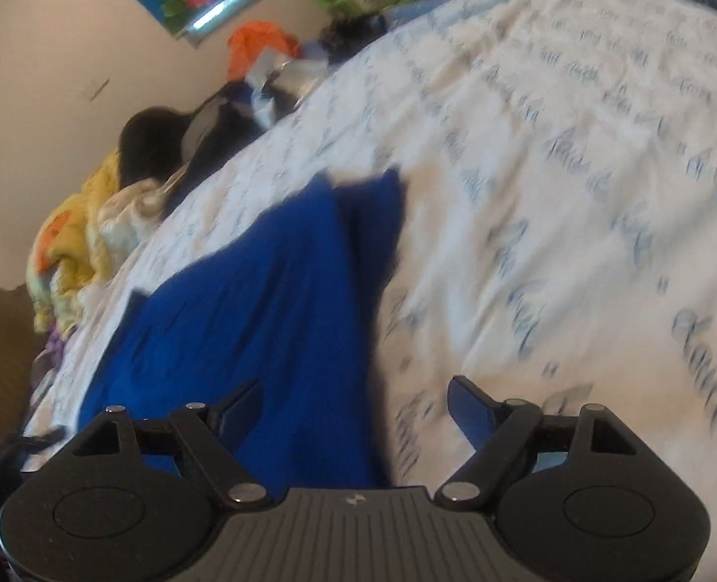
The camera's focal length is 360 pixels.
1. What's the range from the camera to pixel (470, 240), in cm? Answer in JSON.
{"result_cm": 19.1}
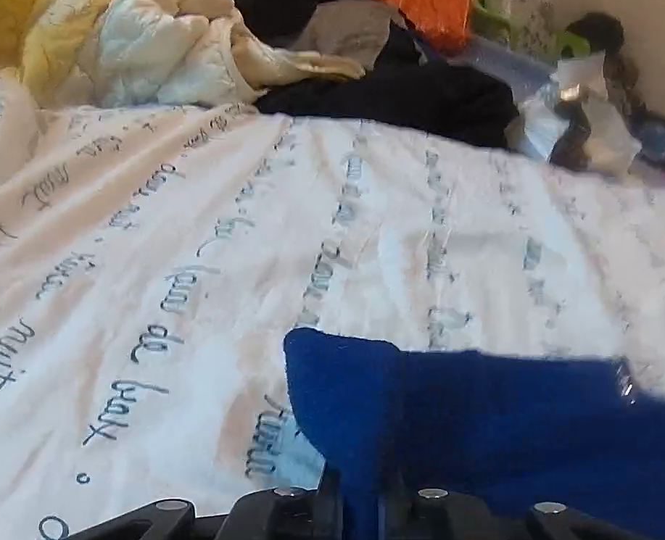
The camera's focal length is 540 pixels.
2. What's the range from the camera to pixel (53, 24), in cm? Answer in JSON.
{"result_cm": 46.8}
